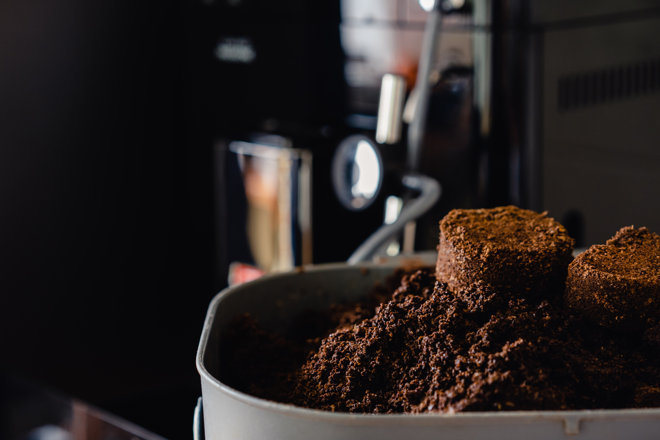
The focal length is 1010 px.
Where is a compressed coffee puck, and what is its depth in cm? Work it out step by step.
Location: (503, 251)
Endpoints: (439, 245), (571, 257)
Size in pixels = sqrt((571 - 439)^2 + (257 - 245)^2) = 133 px
Real size ≈ 5.5 cm
Depth = focal length * real size / size in pixels = 1010 * 5.5 / 133 = 41.8 cm
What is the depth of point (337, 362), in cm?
40.9
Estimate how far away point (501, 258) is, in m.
0.41
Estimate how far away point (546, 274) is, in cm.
41.2
